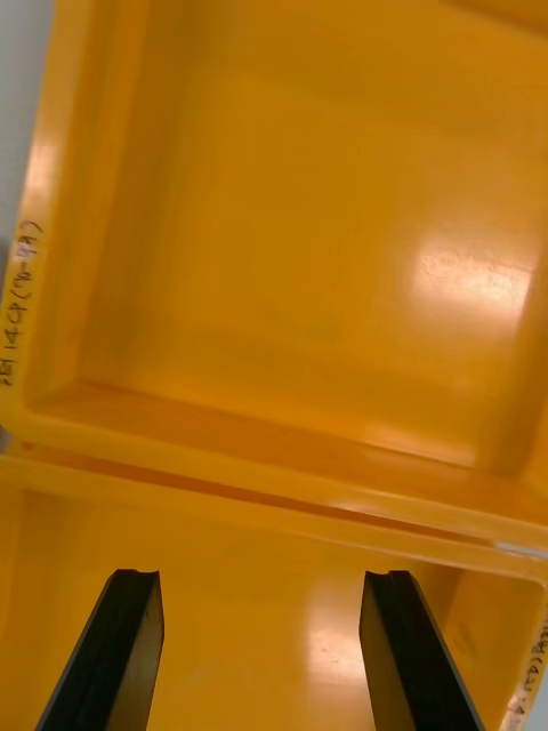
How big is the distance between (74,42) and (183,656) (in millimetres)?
362

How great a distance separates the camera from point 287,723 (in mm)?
326

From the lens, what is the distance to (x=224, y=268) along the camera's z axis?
0.892ft

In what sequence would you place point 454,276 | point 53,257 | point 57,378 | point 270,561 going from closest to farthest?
1. point 53,257
2. point 57,378
3. point 454,276
4. point 270,561

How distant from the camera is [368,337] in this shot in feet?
0.934

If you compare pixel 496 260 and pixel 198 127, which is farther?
pixel 496 260

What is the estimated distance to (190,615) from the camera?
0.307 meters

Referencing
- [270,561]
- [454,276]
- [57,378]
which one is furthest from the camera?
[270,561]

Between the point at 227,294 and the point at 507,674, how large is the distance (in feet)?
0.986

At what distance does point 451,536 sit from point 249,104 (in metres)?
0.268

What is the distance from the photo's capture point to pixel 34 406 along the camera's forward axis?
0.219m

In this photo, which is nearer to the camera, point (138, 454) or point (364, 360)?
point (138, 454)

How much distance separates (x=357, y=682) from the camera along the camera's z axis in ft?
1.067

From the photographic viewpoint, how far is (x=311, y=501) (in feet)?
0.760

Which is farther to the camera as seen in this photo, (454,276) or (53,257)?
(454,276)

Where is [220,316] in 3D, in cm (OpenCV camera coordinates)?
(-2.7, -2.9, 27.6)

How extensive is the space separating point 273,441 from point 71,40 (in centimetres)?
21.6

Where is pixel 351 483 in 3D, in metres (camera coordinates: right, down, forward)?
(0.045, 0.062, 0.235)

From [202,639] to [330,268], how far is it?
0.869ft

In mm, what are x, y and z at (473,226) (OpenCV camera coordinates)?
(130, -86, 278)

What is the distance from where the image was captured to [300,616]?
1.027 feet

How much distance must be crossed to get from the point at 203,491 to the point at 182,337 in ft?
0.318

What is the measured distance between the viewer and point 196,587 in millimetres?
304
